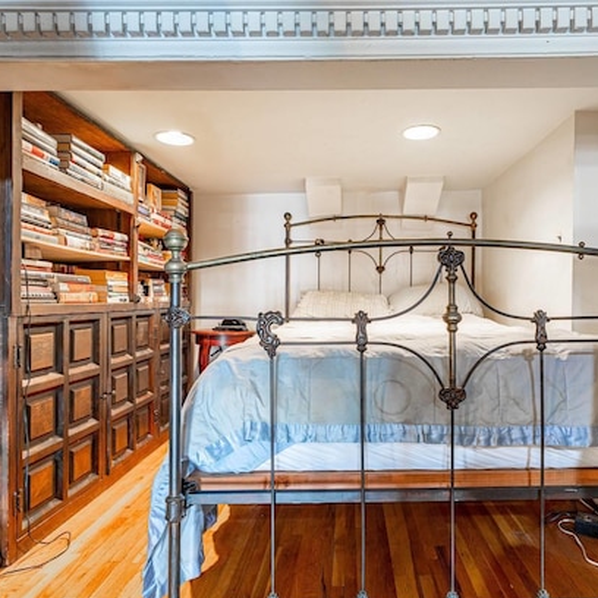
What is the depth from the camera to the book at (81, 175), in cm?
210.5
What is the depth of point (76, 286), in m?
2.105
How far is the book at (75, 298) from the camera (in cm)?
211.2
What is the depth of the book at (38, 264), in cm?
185.8
